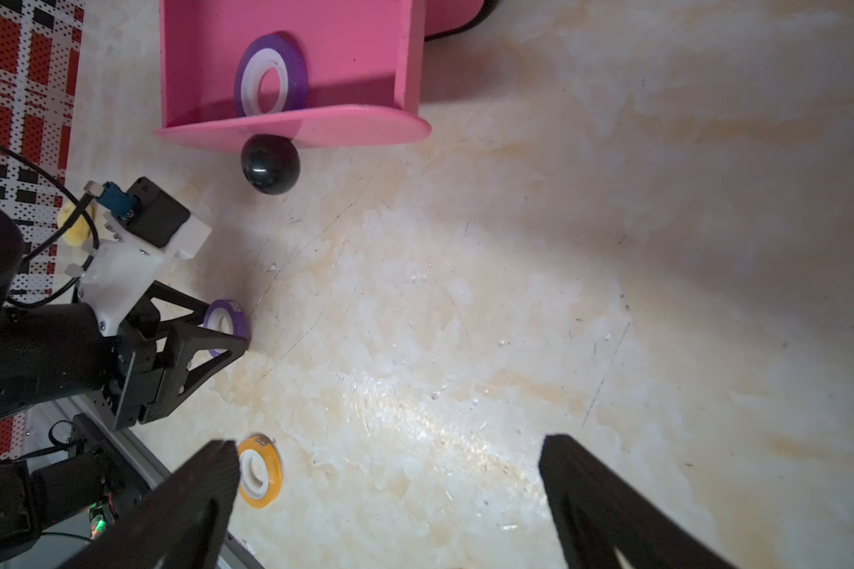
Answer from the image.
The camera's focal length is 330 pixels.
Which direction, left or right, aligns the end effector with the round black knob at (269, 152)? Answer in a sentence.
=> From the hand's current position, the round black knob at (269, 152) is to the left.
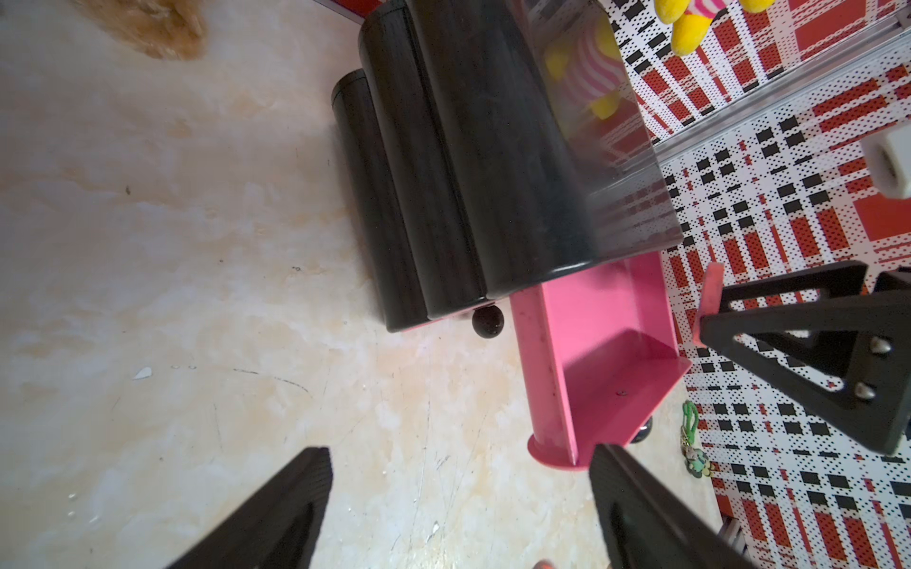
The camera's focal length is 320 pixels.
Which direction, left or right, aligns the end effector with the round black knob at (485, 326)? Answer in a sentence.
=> From the hand's current position, the round black knob at (485, 326) is to the right.
